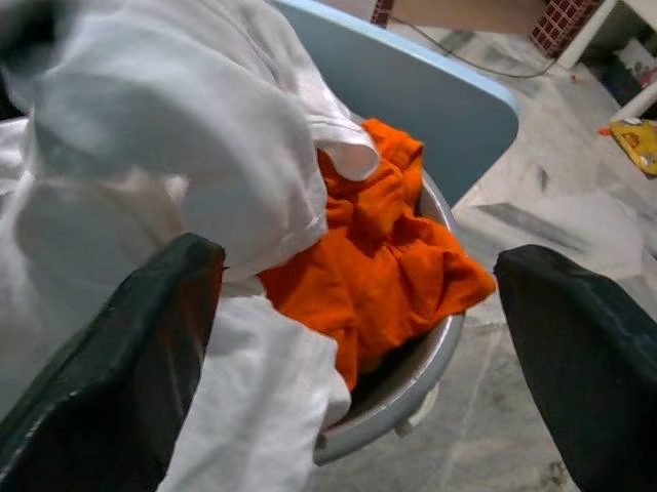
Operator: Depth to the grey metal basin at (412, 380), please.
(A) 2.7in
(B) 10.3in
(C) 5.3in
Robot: (B)
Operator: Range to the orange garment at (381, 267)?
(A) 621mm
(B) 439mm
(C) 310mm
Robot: (C)
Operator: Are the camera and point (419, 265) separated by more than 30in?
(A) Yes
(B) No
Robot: (B)
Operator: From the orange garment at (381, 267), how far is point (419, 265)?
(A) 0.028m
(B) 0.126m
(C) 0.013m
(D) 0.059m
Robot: (A)
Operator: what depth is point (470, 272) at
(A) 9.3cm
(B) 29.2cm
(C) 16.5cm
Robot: (B)
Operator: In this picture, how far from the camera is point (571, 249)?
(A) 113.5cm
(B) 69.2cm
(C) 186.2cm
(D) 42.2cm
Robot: (A)
